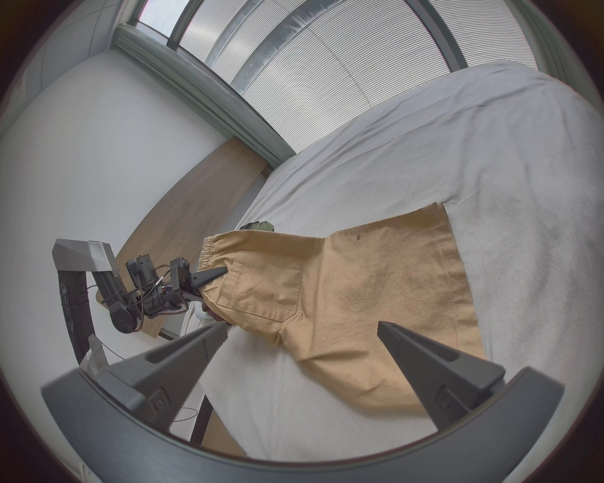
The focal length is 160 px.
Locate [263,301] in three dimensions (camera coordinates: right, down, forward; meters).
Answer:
(-0.063, 0.098, 0.255)

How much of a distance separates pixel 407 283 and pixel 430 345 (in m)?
0.152

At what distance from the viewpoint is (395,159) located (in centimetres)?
33.1

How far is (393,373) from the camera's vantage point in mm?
126

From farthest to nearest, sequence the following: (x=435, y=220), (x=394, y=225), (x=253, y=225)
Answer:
1. (x=253, y=225)
2. (x=394, y=225)
3. (x=435, y=220)

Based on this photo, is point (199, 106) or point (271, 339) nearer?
point (271, 339)

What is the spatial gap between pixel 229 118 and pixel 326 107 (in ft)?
2.460

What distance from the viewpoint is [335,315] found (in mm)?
200

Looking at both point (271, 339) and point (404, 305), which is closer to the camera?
point (404, 305)

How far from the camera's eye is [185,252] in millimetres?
802

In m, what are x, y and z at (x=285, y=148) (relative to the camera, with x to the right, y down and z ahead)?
(-0.135, -0.762, 1.222)

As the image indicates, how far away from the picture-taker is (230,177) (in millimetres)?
1096

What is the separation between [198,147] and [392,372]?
1.522 metres

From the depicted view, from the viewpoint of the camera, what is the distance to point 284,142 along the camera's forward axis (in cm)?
120.1

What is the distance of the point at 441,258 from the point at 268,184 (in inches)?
43.95

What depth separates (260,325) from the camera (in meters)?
0.239

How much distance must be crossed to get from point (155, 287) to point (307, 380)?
0.324 meters

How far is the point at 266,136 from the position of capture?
3.713ft

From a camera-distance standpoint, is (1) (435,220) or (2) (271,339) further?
(2) (271,339)

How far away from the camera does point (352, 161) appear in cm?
47.0

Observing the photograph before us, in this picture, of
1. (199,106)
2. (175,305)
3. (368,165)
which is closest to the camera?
(175,305)

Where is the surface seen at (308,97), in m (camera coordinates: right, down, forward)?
(0.046, -1.015, 0.917)

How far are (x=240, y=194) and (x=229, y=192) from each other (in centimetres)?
8.6
